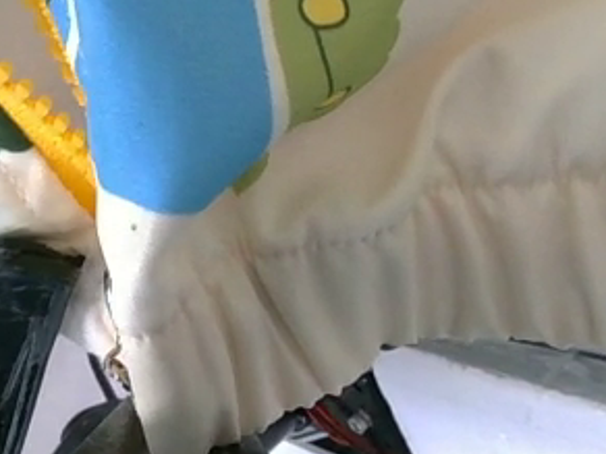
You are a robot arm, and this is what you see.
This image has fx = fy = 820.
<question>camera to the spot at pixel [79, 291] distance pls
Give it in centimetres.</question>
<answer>~13.5 cm</answer>
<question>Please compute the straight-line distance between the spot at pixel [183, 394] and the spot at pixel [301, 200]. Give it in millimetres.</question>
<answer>~38 mm</answer>
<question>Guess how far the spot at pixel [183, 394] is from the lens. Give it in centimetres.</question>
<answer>~12.3 cm</answer>
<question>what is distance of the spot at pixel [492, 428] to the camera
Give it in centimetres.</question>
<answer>~34.7 cm</answer>
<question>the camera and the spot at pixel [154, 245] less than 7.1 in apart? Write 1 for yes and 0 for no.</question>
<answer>1</answer>
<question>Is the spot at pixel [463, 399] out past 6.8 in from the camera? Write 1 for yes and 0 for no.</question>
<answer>1</answer>
